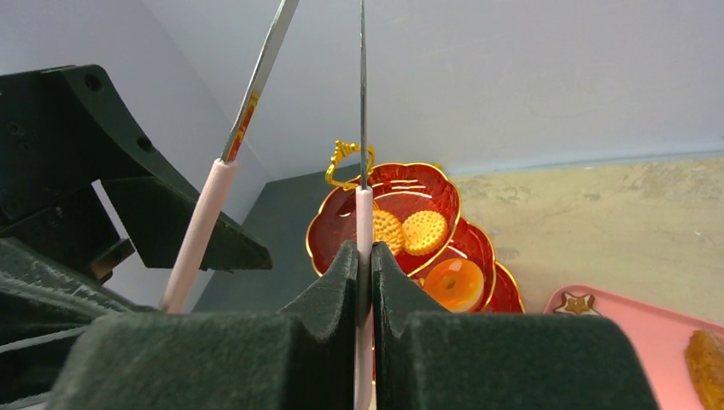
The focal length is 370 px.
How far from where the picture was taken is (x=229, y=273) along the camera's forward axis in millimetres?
752

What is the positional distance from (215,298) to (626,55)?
790 millimetres

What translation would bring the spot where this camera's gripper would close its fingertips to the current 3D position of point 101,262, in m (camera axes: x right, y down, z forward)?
(-0.130, 0.010, 0.030)

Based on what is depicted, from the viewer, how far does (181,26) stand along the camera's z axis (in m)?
0.75

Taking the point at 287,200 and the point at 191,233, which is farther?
the point at 287,200

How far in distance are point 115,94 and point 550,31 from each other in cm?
56.1

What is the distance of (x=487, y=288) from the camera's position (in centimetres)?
38.4

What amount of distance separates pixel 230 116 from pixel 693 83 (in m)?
0.87

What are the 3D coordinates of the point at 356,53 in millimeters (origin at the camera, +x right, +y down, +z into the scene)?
(-23, -284, 666)

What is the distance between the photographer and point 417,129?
733mm

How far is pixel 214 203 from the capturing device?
0.430ft

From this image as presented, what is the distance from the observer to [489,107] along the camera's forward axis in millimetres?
645

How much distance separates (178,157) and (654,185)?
860 mm

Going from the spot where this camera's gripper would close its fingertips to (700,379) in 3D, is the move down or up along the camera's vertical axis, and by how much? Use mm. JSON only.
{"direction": "down", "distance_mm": 151}

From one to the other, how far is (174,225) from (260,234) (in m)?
0.65

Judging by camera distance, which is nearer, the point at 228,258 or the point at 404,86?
the point at 228,258

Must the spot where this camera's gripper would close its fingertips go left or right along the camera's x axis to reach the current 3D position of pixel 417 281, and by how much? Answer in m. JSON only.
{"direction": "right", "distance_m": 0.044}

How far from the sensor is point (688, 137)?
1.818 ft

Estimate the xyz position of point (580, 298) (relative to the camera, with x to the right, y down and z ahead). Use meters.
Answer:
(0.264, 0.109, 0.460)

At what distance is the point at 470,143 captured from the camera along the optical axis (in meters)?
0.71

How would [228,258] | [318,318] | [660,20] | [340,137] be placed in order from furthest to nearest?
[340,137], [660,20], [228,258], [318,318]

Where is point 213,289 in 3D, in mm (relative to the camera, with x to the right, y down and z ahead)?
(-311, 157, 737)

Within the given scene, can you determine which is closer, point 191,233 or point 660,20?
point 191,233

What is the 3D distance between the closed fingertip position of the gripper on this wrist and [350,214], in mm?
253

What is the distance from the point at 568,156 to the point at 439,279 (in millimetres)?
399

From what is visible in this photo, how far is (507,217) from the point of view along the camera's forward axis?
24.22 inches

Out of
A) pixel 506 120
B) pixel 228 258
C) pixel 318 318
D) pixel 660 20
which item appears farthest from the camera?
pixel 506 120
